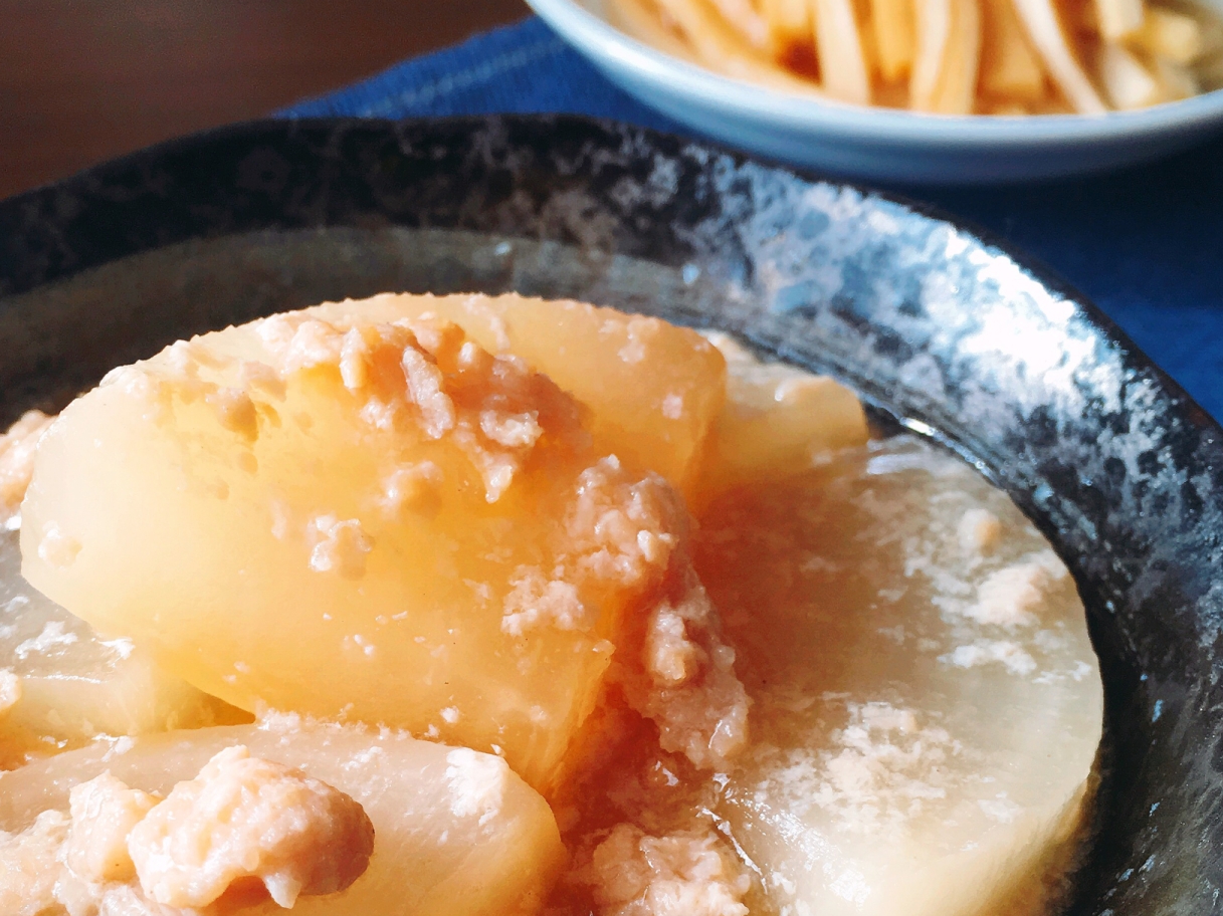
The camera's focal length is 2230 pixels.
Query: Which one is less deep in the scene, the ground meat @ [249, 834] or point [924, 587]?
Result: the ground meat @ [249, 834]
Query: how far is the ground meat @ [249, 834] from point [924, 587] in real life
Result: 8.5 cm
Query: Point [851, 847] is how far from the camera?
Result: 20.7 cm
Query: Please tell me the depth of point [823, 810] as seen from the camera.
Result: 21.0 cm
